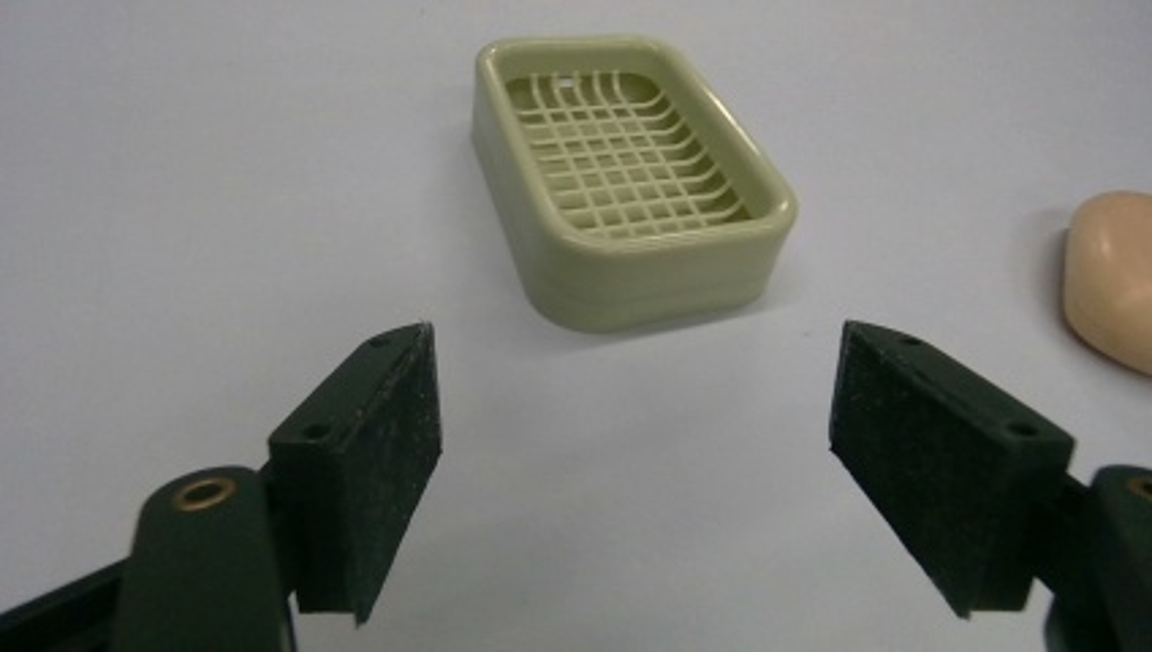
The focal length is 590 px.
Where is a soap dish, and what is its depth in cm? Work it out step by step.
Position in the image: (631, 175)
Opposite edges: (500, 215), (741, 130)
Size in the image = sqrt((741 - 500)^2 + (215 - 130)^2) = 256 px
Real size ≈ 8.9 cm
Depth = focal length * real size / size in the image = 590 * 8.9 / 256 = 20.5 cm
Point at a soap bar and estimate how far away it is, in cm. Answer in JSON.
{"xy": [1115, 278], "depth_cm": 19.8}
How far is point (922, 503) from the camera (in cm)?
7.8
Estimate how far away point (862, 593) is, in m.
0.141
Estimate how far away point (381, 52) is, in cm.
26.8
